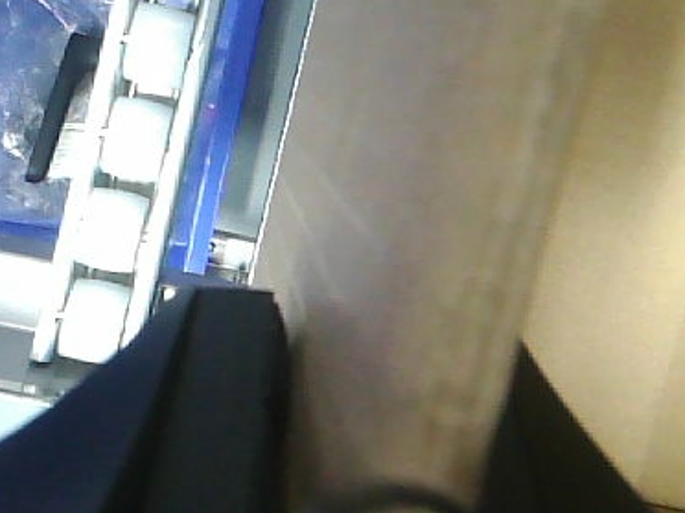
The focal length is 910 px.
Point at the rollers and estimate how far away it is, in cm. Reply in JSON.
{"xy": [146, 41], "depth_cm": 34.6}
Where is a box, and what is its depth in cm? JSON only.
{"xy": [437, 133], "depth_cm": 7.6}
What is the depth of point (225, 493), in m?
0.079
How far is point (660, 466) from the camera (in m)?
0.336
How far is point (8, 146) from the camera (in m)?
0.844
